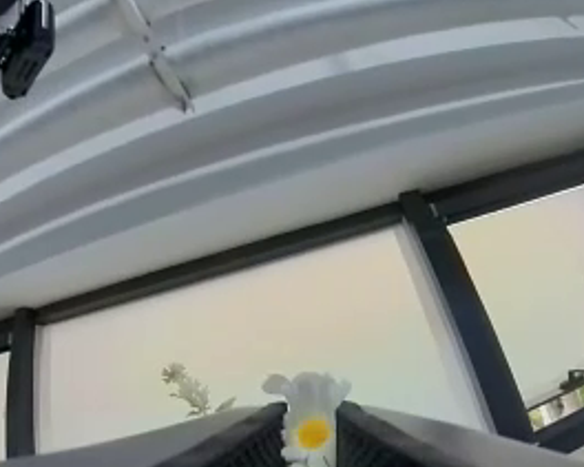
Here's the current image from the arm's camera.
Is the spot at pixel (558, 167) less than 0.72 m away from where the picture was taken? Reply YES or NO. NO
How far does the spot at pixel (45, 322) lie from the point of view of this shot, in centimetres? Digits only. 124.4
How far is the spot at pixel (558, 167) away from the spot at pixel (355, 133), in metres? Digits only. 0.843
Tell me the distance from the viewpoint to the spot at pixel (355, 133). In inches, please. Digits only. 37.3
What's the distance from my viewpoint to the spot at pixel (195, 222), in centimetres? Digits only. 100.1
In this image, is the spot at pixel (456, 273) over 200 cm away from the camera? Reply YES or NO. NO
